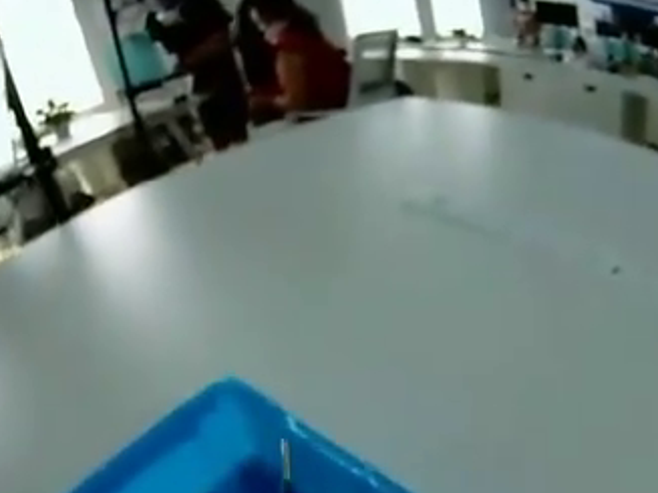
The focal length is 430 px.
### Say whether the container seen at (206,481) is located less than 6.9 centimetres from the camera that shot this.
no

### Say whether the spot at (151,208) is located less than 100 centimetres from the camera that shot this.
yes

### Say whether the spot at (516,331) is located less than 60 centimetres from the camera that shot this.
yes

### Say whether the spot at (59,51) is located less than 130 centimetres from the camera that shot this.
no

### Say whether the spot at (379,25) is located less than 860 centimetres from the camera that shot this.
yes

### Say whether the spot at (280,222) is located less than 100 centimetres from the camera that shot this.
yes

